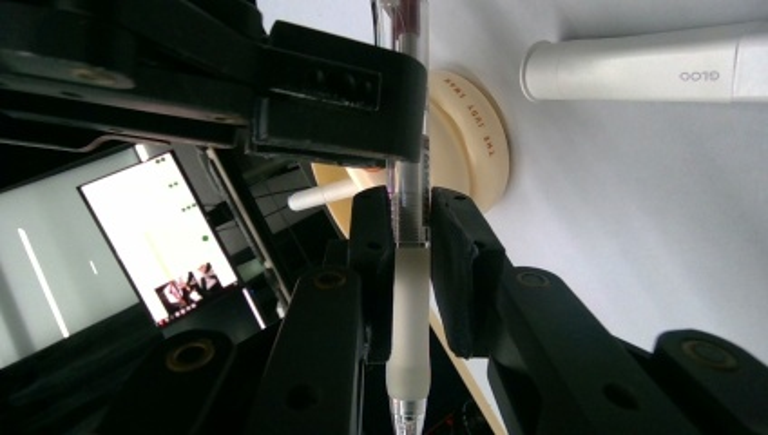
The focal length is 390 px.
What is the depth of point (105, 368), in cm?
186.7
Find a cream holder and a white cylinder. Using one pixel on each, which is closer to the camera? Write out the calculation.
Cream holder: at (471, 144), depth ~ 22.2 cm
White cylinder: at (634, 62), depth ~ 13.9 cm
Depths: 13.9 < 22.2
Closer: white cylinder
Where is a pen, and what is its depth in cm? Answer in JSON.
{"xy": [406, 299], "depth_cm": 9.0}
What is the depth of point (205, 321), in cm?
134.9
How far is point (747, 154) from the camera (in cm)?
14.1
